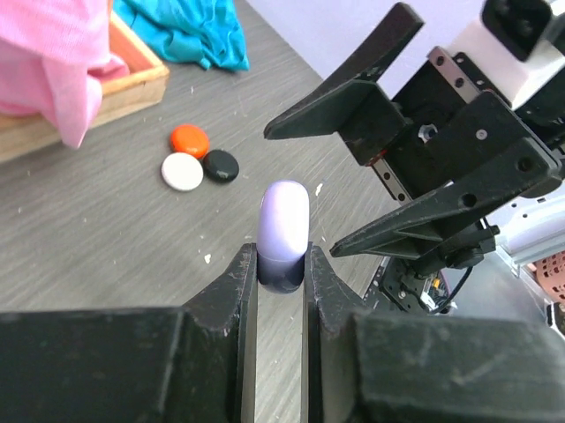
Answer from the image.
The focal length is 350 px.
Q: Width of the black puck near (221, 165) greater than 100 mm?
A: no
Q: How much jaw opening does the white puck near (181, 169) require? (in mm) Tell me briefly.
A: It's about 48 mm across.
